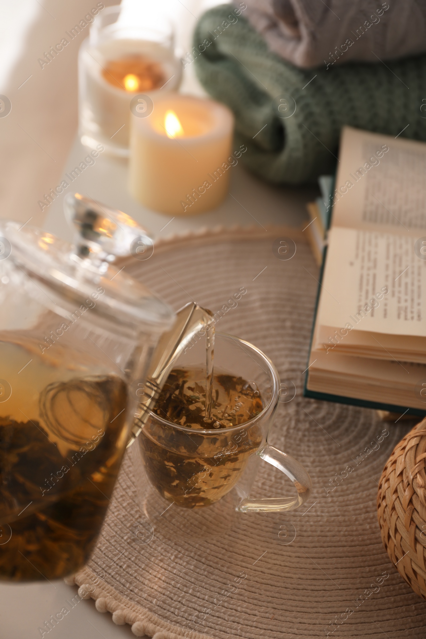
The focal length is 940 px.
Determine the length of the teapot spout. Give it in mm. 73 millimeters.
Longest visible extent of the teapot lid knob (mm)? 42 millimeters.
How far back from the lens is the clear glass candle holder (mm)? 678 millimeters.
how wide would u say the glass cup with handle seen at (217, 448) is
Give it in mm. 86 millimeters.
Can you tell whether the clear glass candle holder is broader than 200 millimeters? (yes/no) No.
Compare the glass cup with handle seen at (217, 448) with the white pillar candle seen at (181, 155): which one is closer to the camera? The glass cup with handle.
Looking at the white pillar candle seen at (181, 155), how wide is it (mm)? 73 millimeters.
